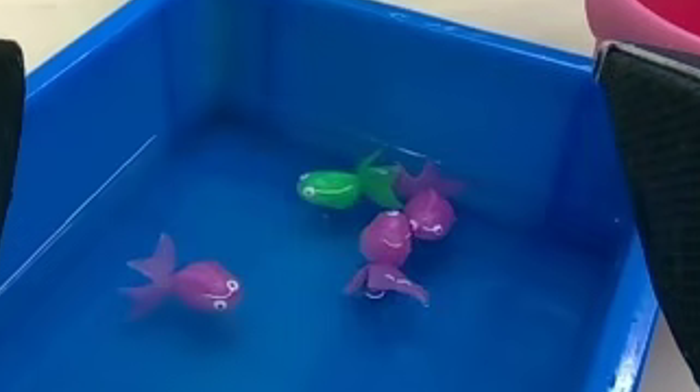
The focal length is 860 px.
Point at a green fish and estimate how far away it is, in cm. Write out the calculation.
Location: (336, 190)
Edges: (299, 181), (395, 181)
Apparent size = 395 - 299 = 96 px
Actual size ≈ 3.5 cm
Depth = focal length · actual size / apparent size = 860 · 3.5 / 96 = 31.4 cm
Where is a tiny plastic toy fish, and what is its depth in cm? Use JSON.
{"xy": [428, 194], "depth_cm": 30.4}
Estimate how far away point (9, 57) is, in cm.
9.0
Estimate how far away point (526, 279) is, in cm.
29.0
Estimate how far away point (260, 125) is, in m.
0.349
